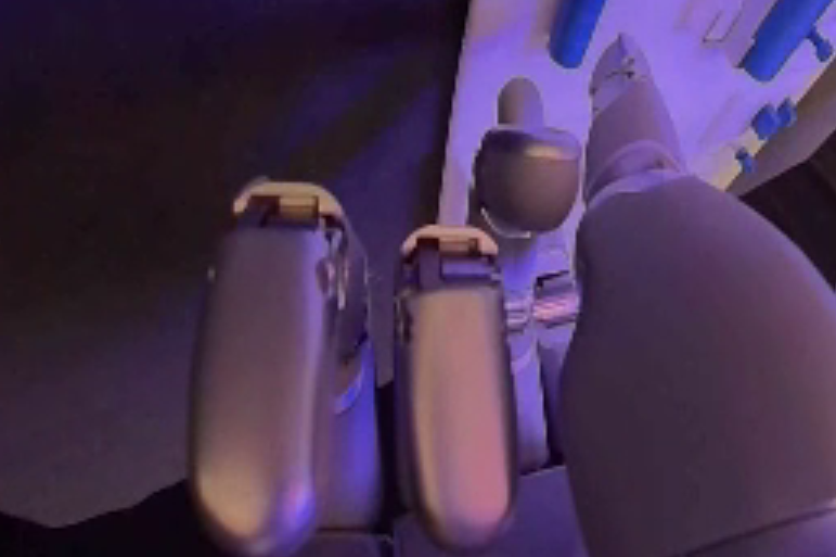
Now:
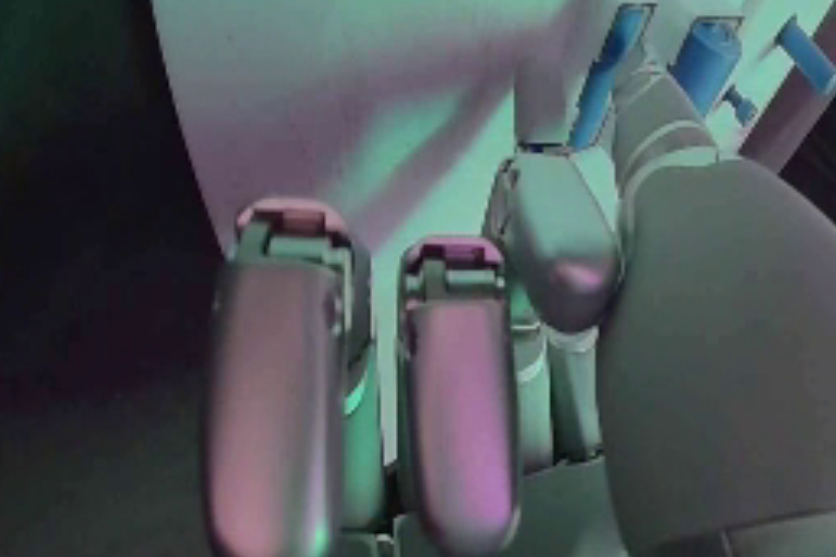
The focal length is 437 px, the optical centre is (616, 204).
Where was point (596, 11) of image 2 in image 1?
out of view
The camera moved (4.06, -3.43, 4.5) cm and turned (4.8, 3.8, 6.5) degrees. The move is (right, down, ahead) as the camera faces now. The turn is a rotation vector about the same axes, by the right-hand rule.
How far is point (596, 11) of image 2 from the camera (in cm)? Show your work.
Match in image 1: out of view, so can't triangulate
Depth by eye ≈ 12.8 cm
